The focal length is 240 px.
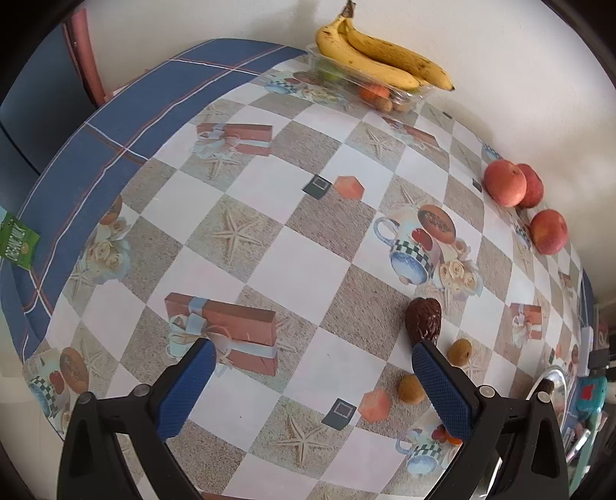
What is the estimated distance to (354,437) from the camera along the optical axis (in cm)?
16.0

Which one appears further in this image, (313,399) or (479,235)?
(479,235)

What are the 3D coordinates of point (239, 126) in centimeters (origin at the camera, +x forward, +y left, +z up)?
(22.8, 8.4, 16.7)

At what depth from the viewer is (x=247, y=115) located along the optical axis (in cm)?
23.6

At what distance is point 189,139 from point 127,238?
132 millimetres

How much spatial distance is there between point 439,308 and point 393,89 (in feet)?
0.906

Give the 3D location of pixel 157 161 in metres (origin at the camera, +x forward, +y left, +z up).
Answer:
(0.203, 0.173, 0.122)

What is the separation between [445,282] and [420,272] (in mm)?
32

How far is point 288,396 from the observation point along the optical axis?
164 mm

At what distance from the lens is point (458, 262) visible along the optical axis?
0.223 meters

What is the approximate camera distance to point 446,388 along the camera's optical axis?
0.242ft

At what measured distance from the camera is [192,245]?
0.609 ft

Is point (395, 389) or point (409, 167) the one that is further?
point (409, 167)

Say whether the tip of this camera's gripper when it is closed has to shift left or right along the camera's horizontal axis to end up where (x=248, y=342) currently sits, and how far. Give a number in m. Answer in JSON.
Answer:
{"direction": "left", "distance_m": 0.048}

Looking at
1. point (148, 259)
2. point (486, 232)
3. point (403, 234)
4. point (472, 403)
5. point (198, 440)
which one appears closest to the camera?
point (472, 403)

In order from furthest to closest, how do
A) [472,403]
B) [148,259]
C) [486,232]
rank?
[486,232]
[148,259]
[472,403]

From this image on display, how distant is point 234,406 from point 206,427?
1.28 inches

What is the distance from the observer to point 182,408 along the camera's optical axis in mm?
69

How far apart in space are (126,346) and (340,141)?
0.301 meters

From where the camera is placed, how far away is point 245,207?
0.203m

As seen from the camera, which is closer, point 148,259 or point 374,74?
point 148,259

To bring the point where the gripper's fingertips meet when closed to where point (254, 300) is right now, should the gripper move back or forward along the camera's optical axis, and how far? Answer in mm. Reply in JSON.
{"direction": "forward", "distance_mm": 52}

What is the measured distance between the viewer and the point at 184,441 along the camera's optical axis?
0.449 ft

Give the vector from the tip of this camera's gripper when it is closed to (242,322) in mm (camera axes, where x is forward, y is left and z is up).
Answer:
(45, 54, -5)

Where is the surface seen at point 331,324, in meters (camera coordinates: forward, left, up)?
(0.186, -0.016, -0.043)

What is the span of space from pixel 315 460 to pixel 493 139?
0.566m

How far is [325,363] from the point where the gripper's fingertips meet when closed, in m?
0.061
